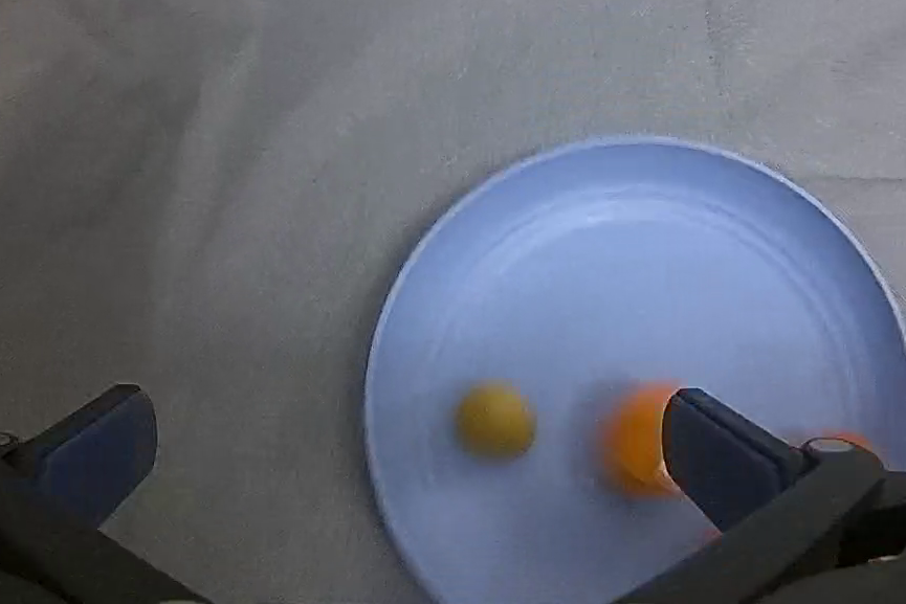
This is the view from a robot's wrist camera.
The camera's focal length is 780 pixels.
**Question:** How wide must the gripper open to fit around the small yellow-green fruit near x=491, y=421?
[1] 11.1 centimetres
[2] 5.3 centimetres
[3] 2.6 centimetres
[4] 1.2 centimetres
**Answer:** [3]

